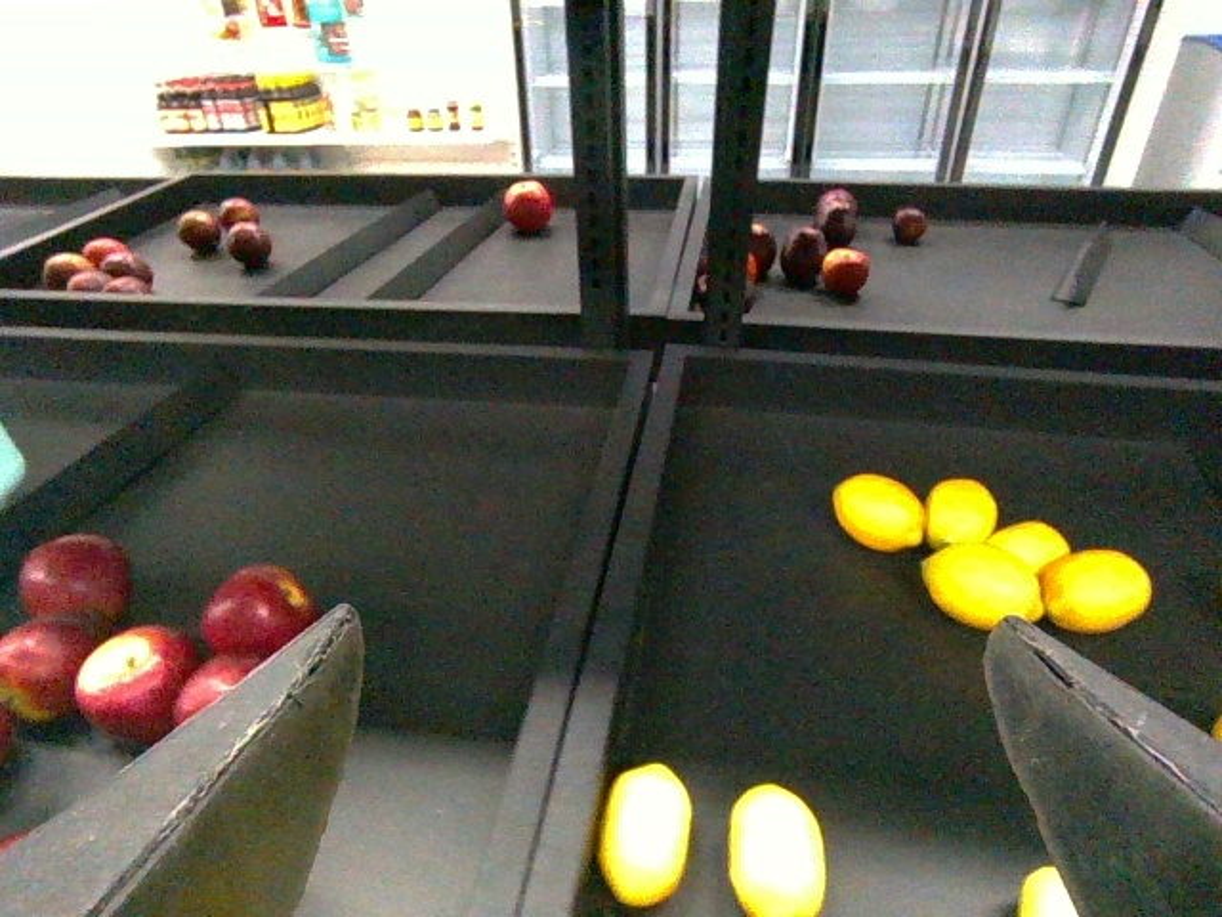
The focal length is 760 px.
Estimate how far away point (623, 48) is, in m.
0.764
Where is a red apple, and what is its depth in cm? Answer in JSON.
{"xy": [128, 682], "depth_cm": 51.3}
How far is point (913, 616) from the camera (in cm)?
64.6
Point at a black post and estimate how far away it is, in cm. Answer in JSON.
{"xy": [604, 56], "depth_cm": 73.7}
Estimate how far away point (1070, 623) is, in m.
0.610
